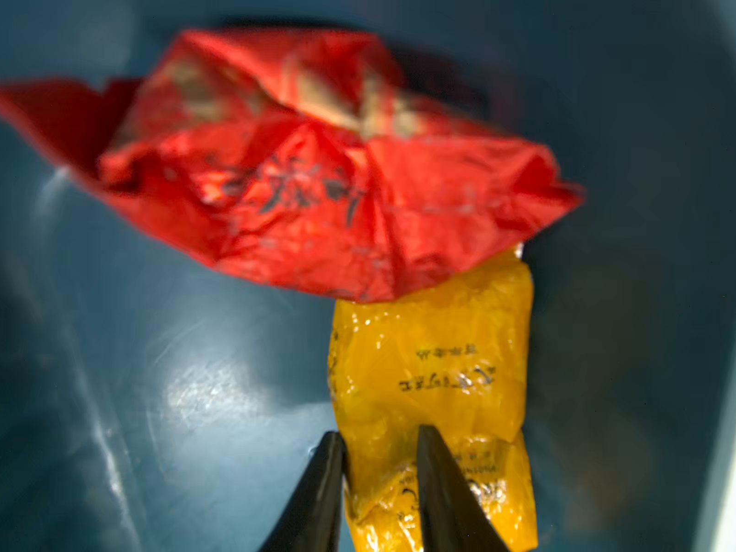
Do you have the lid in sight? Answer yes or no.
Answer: No
Locate the yellow tea bag and estimate the distance from the camera (cm). If something is missing from the image, reply "null".
Answer: [432, 364], 8.4 cm
